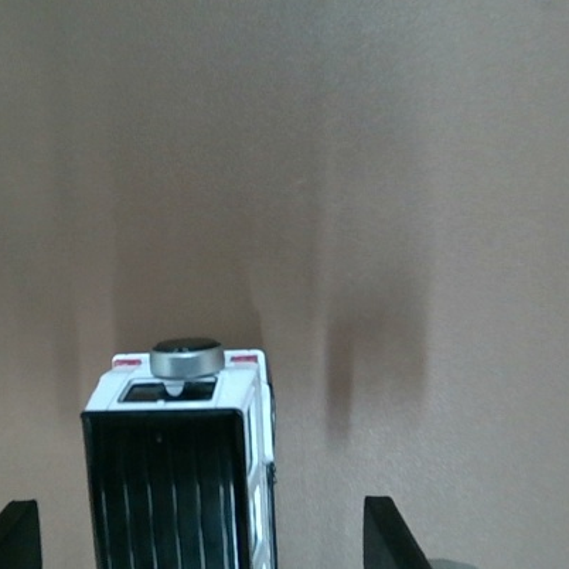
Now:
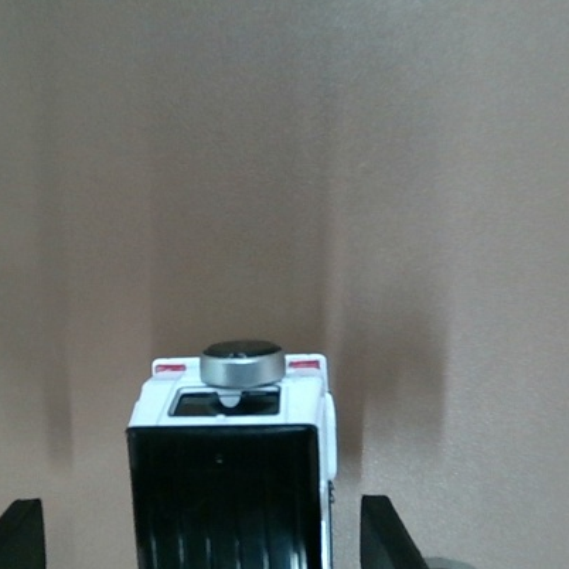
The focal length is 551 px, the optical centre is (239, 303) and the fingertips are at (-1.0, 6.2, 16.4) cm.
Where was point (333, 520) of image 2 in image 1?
[276, 499]
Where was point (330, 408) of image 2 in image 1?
[266, 395]
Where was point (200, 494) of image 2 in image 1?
[143, 469]
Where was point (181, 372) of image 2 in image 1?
[136, 366]
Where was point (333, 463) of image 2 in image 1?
[269, 444]
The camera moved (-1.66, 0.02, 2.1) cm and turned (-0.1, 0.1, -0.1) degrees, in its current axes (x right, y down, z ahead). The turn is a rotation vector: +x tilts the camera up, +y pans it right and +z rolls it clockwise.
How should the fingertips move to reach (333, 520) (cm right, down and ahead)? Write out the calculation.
In image 1: (276, 499)
Lens distortion: small
Without the rotation = (276, 499) rotated by (0.1, -0.1, 0.1) degrees = (275, 498)
Disparity in x = 275 − 333 = -58 px
Pixels from centre = 275 − 239 = 36 px
Depth = (focal length × move right − pixels from centre × move ahead) / disparity = (551 × (-1.66) − 36 × 2.1) / (-58) = (-914.66 − 75.6) / (-58) = -990.26 / (-58) = 17.1 cm
Right of the camera = (x − centre x) × depth / focal length = (333 − 239) × 17.1 / 551 = 2.9 cm
Down from the camera = (y − centre y) × depth / focal length = (520 − 303) × 17.1 / 551 = 6.7 cm
Offset = (right, down, depth) − fingertips = (2.9, 6.7, 17.1) − (-1.0, 6.2, 16.4) = (3.9, 0.5, 0.7) cm
Would closing now pinch that exact spot? maybe
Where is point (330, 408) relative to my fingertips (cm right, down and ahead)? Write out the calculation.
In image 1: (266, 395)
Lens distortion: small
Without the rotation = (266, 395) rotated by (0.1, -0.1, 0.1) degrees = (265, 394)
Disparity in x = 265 − 330 = -65 px
Pixels from centre = 265 − 239 = 26 px
Depth = (focal length × move right − pixels from centre × move ahead) / disparity = (551 × (-1.66) − 26 × 2.1) / (-65) = (-914.66 − 54.6) / (-65) = -969.26 / (-65) = 14.9 cm
Right of the camera = (x − centre x) × depth / focal length = (330 − 239) × 14.9 / 551 = 2.5 cm
Down from the camera = (y − centre y) × depth / focal length = (408 − 303) × 14.9 / 551 = 2.8 cm
Offset = (right, down, depth) − fingertips = (2.5, 2.8, 14.9) − (-1.0, 6.2, 16.4) = (3.5, -3.4, -1.5) cm
Would closing now pinch that exact spot? no
